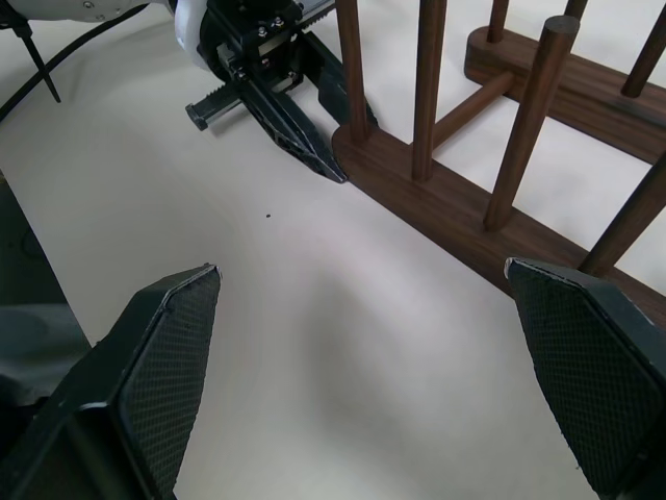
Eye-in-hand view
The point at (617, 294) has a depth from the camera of 0.072 metres.
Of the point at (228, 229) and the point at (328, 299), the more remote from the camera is the point at (228, 229).
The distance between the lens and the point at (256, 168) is 0.223 metres.
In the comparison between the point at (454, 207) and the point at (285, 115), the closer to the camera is the point at (454, 207).
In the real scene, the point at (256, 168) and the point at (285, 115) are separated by 0.033 metres, point to point.
